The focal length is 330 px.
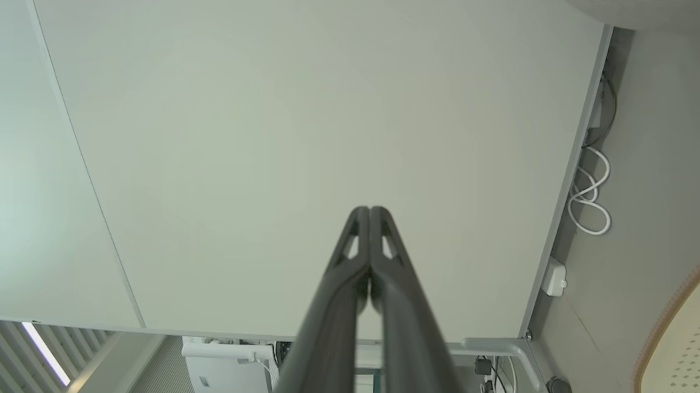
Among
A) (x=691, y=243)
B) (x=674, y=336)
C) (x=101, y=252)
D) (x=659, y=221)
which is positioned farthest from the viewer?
(x=101, y=252)

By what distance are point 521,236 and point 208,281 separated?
2.848ft

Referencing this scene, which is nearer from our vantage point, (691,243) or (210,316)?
(691,243)

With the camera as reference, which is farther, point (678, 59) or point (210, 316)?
point (210, 316)

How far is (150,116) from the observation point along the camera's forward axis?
0.747 metres

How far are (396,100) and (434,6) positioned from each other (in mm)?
189

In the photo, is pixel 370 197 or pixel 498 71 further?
pixel 370 197

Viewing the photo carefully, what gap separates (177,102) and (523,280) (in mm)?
975

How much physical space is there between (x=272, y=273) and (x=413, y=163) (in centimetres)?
49.4

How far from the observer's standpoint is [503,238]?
2.671ft

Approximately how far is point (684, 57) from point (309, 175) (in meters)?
0.748

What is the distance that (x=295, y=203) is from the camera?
0.816 meters

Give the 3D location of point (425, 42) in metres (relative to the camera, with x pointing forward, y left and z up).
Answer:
(0.637, -0.148, 0.305)

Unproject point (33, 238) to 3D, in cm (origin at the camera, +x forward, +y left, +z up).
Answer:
(93.8, 89.3, -12.0)

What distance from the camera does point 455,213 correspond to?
79.4cm

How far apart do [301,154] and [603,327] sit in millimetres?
800

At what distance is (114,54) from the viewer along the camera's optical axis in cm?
69.4

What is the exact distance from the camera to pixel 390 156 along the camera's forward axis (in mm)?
744

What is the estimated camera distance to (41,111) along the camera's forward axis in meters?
0.764

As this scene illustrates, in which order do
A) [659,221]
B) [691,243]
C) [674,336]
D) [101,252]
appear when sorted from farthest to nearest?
1. [101,252]
2. [659,221]
3. [691,243]
4. [674,336]

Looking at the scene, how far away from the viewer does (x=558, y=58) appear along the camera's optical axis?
0.625 meters

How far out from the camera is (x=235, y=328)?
1.023 meters

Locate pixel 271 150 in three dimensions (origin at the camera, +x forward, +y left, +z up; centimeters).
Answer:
(76.1, 18.1, 10.4)
